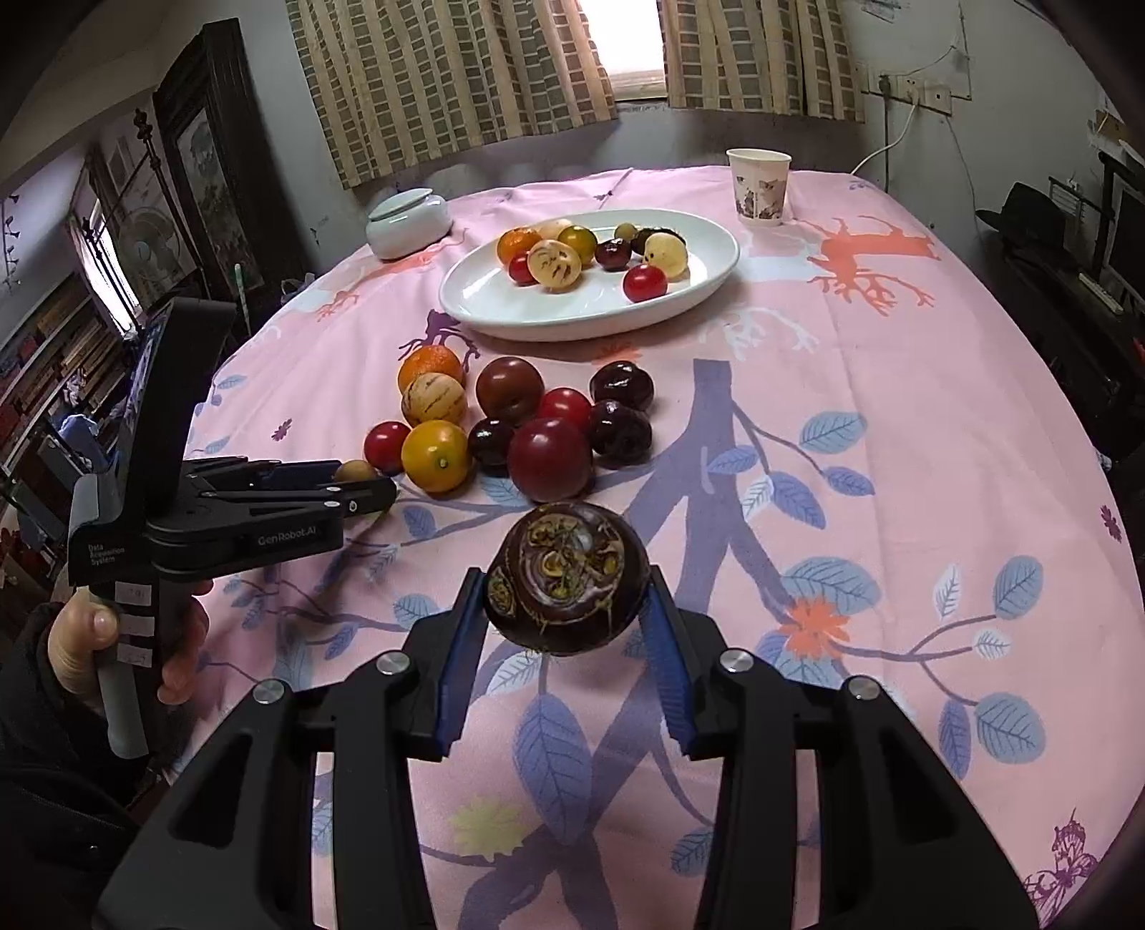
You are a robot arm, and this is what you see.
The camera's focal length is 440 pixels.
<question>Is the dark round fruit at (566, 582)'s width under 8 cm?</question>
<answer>Yes.</answer>
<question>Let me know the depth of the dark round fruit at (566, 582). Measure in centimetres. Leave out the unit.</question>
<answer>10.2</answer>
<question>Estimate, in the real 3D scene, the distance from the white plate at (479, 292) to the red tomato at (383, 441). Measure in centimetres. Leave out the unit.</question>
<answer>20.2</answer>
